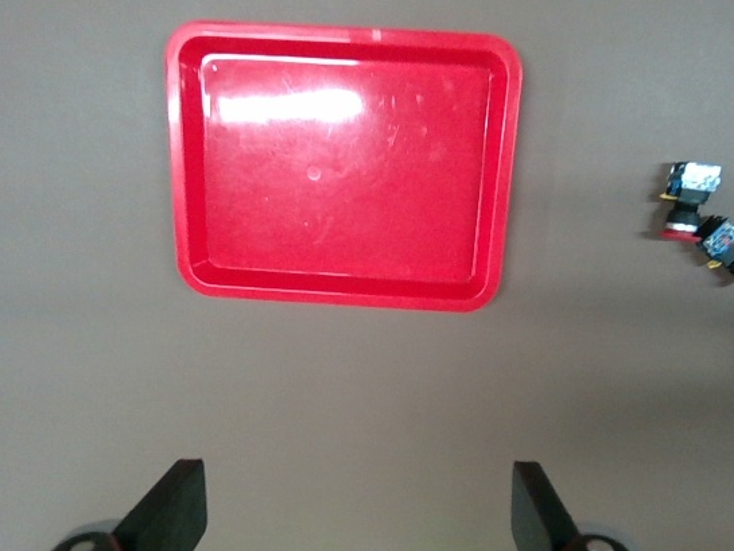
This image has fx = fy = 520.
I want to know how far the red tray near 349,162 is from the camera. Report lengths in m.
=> ~0.538 meters
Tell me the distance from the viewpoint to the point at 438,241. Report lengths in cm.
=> ~55.1 centimeters
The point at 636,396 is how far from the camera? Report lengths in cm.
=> ~57.8 centimeters
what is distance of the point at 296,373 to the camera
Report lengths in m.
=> ~0.602 meters
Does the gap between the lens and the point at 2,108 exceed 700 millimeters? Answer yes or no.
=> No
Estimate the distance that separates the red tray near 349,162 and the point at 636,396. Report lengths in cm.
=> ~41.6 centimeters
